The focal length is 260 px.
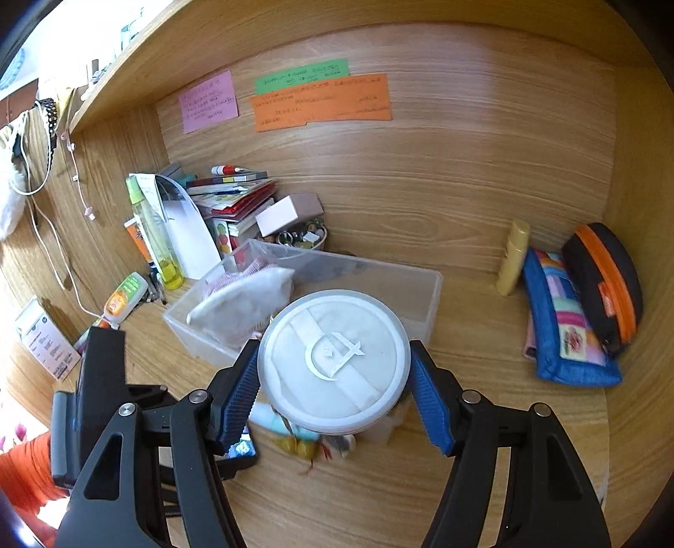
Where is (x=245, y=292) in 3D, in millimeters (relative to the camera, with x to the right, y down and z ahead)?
(-80, 11, 231)

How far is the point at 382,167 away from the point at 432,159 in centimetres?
6.9

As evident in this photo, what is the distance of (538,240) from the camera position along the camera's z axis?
0.278 metres

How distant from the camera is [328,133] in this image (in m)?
0.319

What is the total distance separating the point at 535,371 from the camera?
0.209m

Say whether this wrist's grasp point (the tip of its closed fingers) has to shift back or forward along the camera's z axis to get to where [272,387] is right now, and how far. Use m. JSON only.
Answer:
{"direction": "back", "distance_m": 0.032}

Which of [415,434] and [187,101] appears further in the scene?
[187,101]

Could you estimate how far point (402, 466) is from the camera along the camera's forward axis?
0.172 m

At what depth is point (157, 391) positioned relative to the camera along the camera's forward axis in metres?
0.185

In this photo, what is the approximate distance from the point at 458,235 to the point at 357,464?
0.310 meters

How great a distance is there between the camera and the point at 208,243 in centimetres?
35.0

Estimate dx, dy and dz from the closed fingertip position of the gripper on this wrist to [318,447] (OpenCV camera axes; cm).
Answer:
(-1.3, 10.8, 6.3)

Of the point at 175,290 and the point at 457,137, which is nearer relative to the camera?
the point at 457,137

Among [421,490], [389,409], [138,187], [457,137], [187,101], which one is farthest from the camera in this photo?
[187,101]

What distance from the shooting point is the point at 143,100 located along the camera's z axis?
11.80 inches

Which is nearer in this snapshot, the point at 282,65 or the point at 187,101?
the point at 282,65

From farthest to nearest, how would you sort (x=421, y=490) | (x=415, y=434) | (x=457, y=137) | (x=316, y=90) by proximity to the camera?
1. (x=316, y=90)
2. (x=457, y=137)
3. (x=415, y=434)
4. (x=421, y=490)

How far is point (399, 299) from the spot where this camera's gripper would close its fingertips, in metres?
0.176

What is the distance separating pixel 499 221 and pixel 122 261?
65.5 cm

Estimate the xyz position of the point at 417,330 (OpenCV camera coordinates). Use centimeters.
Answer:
(9.7, 5.7, 28.3)

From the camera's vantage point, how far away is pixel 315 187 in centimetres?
38.0

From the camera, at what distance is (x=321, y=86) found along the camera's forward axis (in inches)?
10.82

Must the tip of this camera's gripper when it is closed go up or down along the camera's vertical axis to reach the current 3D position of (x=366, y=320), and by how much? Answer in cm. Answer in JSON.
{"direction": "up", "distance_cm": 1.9}

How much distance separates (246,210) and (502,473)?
429 mm

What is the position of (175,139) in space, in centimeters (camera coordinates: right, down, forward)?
(-32.7, -29.2, 41.0)

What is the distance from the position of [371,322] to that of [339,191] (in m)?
0.297

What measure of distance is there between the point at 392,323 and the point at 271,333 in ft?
0.175
